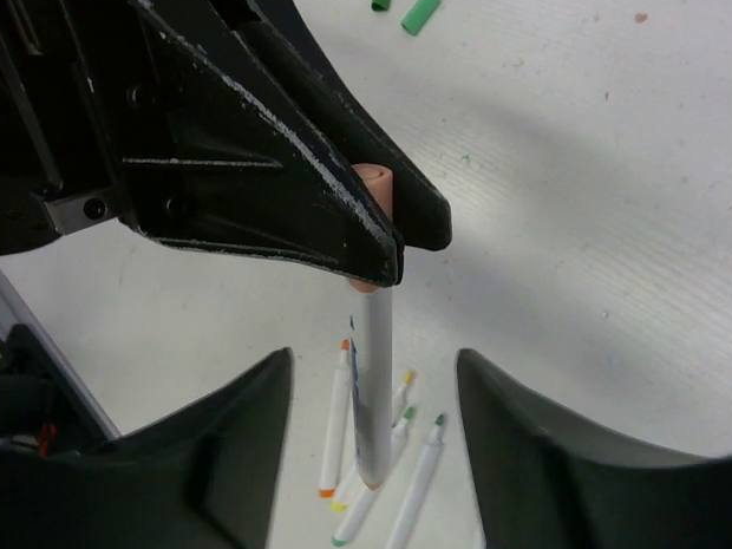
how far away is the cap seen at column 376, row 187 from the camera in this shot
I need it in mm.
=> 108
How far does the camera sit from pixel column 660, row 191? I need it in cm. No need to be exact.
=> 25
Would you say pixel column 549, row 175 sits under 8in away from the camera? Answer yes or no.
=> No.
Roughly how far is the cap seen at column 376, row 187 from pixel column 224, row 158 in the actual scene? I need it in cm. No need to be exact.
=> 4
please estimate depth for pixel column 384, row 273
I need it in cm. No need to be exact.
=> 11
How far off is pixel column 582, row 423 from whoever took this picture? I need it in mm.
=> 85
